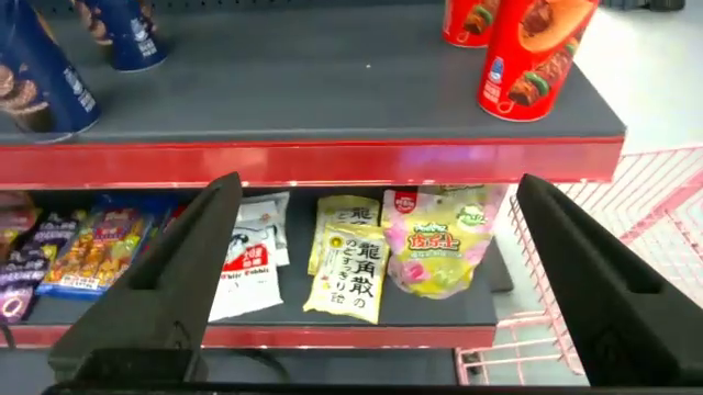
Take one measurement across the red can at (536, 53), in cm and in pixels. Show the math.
Actual span ~ 6.7 cm
Edge pixels: (492, 35), (570, 68)
Span in pixels = sqrt((570 - 492)**2 + (68 - 35)**2) = 85 px
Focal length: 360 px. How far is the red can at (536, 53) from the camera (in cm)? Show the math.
Depth = focal length * actual span / span in pixels = 360 * 6.7 / 85 = 28.4 cm
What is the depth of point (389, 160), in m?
0.315
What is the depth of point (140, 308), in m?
0.070
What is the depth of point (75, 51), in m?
0.443
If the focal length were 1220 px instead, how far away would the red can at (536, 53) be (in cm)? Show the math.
Depth = focal length * actual span / span in pixels = 1220 * 6.7 / 85 = 96.2 cm
